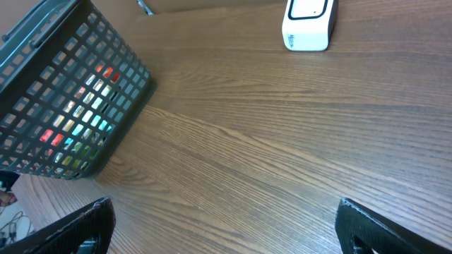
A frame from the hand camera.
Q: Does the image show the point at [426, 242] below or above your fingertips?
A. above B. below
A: B
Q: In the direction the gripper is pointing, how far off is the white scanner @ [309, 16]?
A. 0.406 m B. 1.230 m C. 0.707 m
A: A
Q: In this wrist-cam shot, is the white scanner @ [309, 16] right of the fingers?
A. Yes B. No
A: A
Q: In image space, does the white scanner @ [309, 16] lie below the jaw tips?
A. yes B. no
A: B
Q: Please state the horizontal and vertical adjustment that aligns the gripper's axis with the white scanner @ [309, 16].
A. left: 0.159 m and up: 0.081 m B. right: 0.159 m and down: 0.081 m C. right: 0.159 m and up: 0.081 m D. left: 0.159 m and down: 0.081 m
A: C
